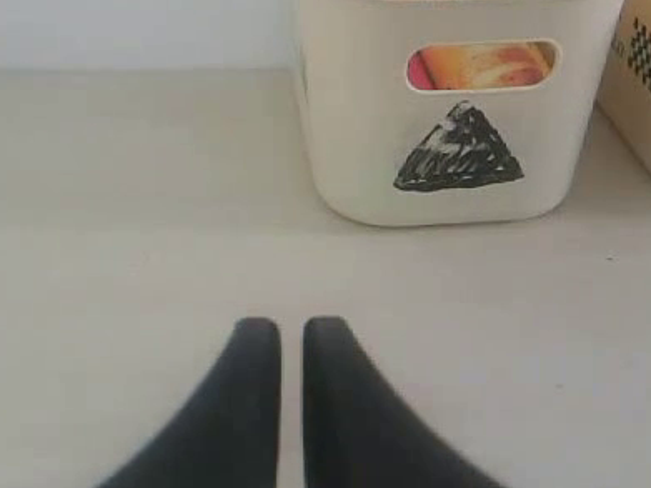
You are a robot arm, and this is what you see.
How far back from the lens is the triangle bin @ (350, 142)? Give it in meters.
Roughly 0.459 meters.

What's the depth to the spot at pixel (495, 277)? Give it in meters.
Roughly 0.455 meters.

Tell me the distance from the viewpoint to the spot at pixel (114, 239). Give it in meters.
Roughly 0.474 meters.

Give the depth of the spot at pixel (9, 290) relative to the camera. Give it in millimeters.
Roughly 431 millimeters.

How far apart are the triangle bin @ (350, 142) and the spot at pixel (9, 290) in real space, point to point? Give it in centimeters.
Roughly 20.1 centimeters.

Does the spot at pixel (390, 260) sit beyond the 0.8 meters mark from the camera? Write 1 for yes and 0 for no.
0

